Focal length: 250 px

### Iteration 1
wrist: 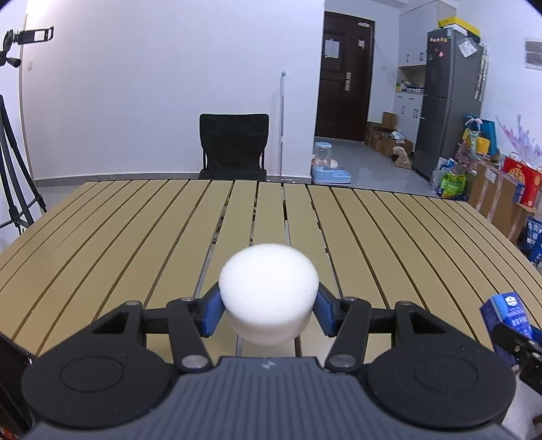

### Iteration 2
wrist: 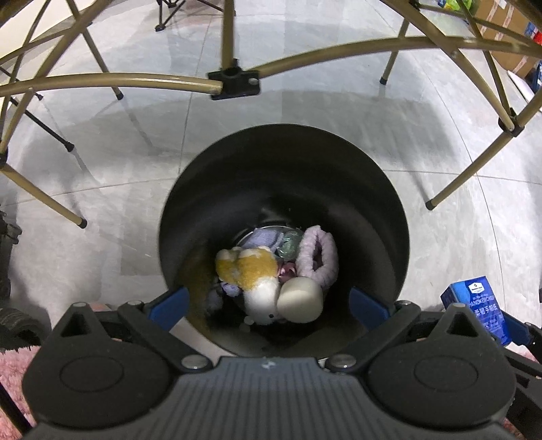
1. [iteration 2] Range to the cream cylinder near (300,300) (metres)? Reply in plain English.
It's 0.315 meters away.
